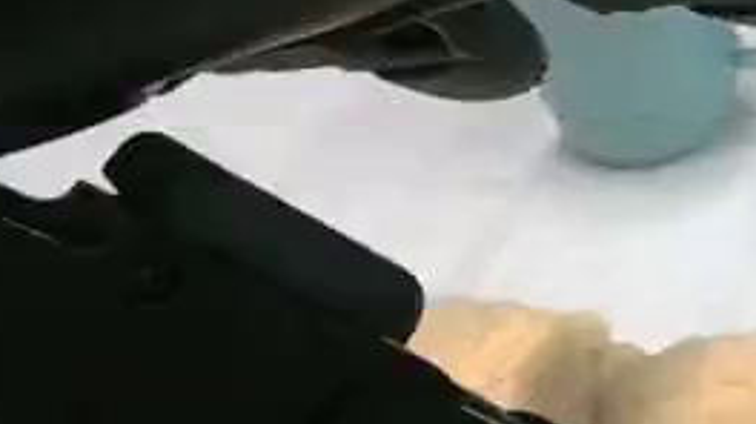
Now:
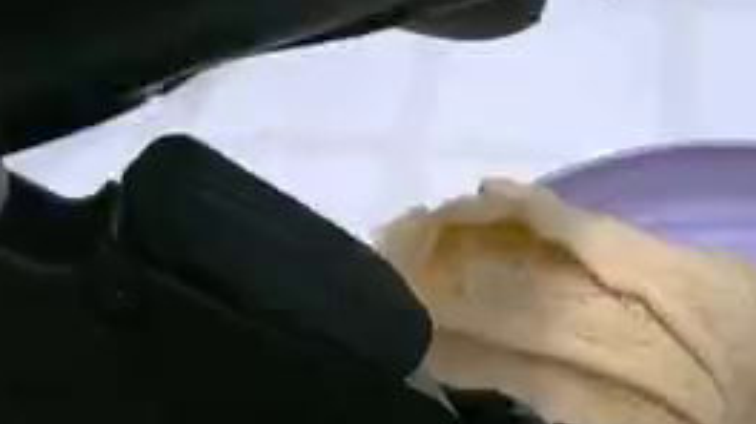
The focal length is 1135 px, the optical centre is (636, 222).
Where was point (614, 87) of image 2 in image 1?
out of view
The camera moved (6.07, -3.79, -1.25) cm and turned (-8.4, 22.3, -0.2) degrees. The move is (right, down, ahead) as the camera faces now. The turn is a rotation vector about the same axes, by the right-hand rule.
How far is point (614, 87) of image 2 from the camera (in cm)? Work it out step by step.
Match in image 1: out of view, so can't triangulate
Depth ≈ 39.7 cm
